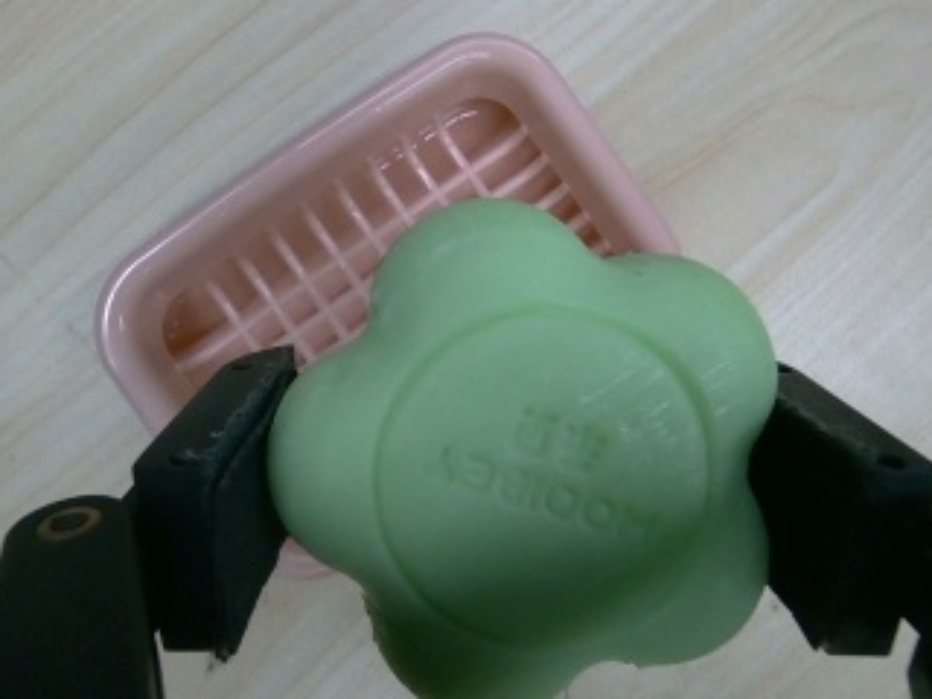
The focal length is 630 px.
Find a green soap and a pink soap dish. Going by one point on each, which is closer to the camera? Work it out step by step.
Green soap: at (511, 444), depth: about 6.9 cm
Pink soap dish: at (246, 283), depth: about 15.8 cm
Comparison: 6.9 < 15.8
Closer to the camera: green soap
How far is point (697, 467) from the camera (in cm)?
7.1
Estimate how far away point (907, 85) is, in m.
0.185
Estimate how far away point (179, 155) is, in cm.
17.3
